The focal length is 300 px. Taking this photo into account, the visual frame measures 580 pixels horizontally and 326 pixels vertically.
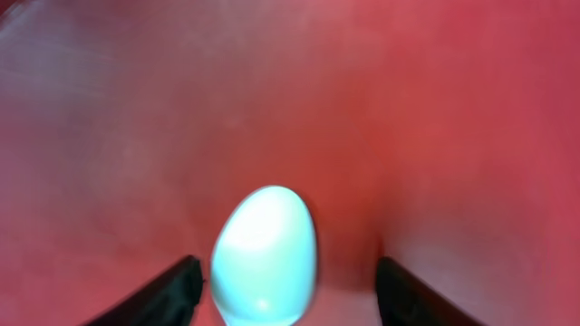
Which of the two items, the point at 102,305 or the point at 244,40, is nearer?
the point at 244,40

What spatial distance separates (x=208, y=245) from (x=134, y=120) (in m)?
0.05

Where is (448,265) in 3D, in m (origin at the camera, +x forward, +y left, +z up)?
(0.096, -0.053, -0.034)

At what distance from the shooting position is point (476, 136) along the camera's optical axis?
3.50 inches

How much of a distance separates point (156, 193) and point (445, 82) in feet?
0.33

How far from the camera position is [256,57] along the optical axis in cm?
9.3

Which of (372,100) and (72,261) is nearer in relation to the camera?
(372,100)

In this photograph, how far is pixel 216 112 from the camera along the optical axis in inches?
3.84

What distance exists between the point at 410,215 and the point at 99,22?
0.12 metres

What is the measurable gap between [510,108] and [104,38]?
132 mm

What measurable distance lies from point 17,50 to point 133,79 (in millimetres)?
44

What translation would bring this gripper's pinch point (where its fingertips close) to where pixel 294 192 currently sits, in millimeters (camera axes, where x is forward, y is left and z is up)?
(3, -3, 25)

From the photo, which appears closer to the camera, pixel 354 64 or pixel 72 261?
pixel 354 64

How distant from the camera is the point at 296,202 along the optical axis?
0.315 ft

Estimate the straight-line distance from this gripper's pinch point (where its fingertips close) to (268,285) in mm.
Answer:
8

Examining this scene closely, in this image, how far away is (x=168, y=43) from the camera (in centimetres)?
9.6

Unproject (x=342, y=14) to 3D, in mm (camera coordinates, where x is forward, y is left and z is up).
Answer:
(88, -17, 45)

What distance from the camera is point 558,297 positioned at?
0.306 ft

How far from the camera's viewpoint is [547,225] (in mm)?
90

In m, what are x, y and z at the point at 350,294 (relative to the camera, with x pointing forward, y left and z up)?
(0.101, -0.022, -0.046)

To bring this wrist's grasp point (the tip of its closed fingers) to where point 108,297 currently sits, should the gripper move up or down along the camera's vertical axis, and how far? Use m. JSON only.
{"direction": "down", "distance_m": 0.018}

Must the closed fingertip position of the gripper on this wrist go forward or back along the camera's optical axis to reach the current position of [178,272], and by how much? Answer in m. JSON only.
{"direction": "back", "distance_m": 0.018}

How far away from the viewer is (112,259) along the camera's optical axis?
0.11m

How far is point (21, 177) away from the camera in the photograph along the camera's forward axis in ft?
0.36
